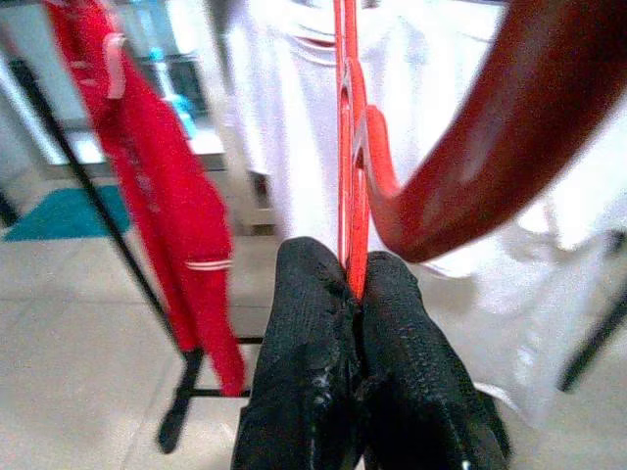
Input: How far from the camera would you say the point at x=608, y=182 is? (in cm) Reply in plain English.
Output: Its depth is about 44.5 centimetres.
Input: Could you estimate how far the point at x=144, y=413 is from the camera? (in cm) Reply in plain English.
Output: Somewhere near 92.8 centimetres.
Input: Am I right that the point at x=128, y=164 is closer to the camera than the point at x=570, y=325, or not? (Y/N)
Output: Y
